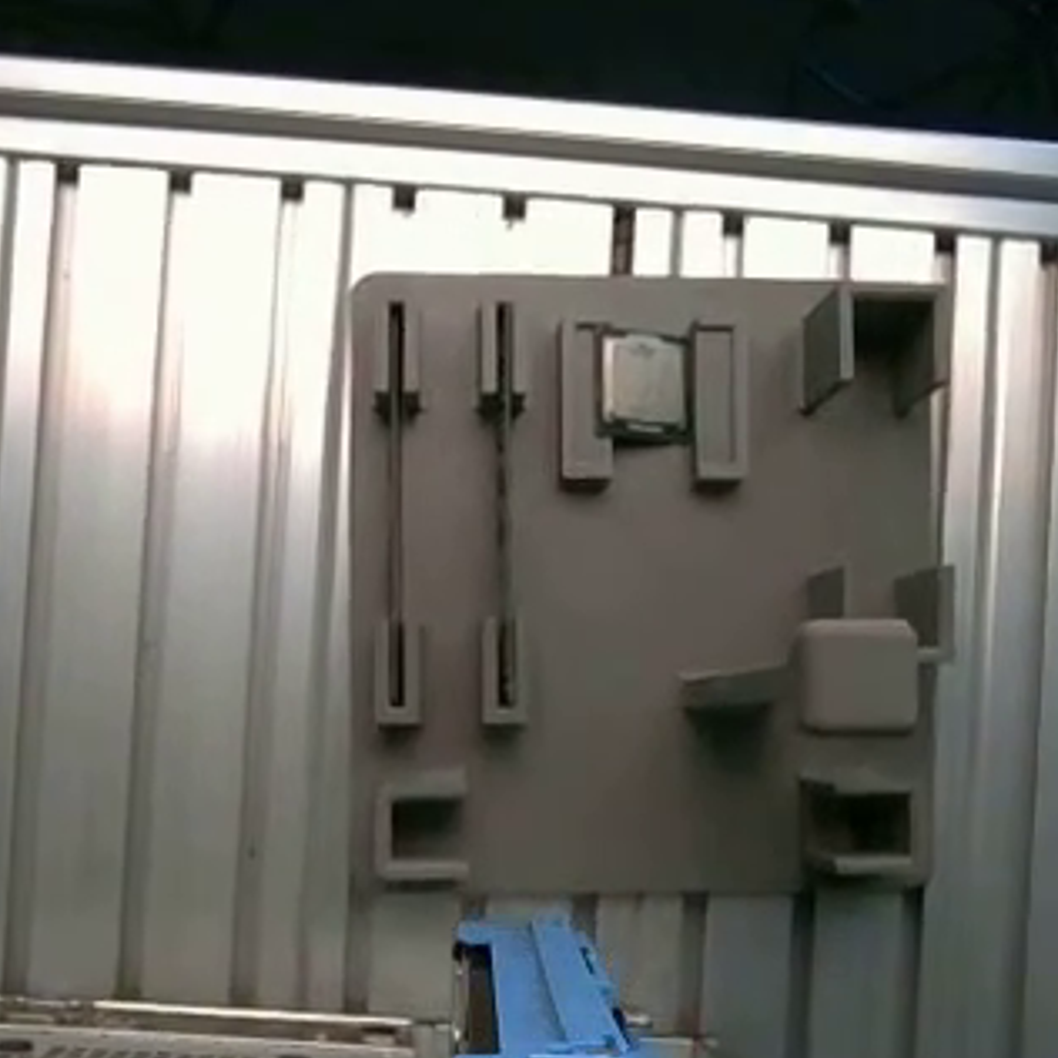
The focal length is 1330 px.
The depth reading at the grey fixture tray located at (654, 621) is 18.4 in.
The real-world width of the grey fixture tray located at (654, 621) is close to 7.9 in.
